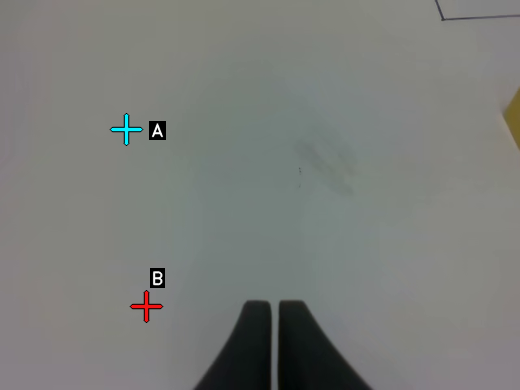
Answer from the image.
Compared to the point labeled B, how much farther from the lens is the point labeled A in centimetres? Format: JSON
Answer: {"result_cm": 7.3}
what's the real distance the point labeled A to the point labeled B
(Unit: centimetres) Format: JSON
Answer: {"result_cm": 15.7}
